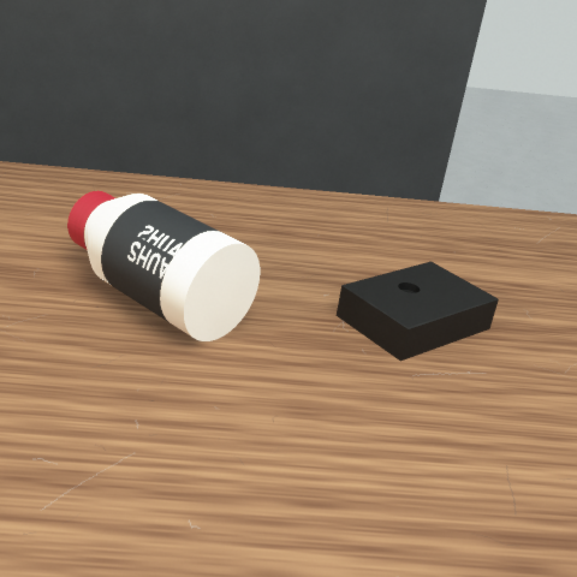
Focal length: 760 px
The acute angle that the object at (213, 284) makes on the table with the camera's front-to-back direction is 53°.
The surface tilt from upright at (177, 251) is 51°.
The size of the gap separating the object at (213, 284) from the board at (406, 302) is 4.3 centimetres.
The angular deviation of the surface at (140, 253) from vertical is 30°.
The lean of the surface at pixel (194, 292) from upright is 1°.
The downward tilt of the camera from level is 28°.
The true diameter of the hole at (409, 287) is 1.1 centimetres.
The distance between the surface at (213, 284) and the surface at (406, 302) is 9.4 centimetres.
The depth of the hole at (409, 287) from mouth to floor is 0.4 centimetres.
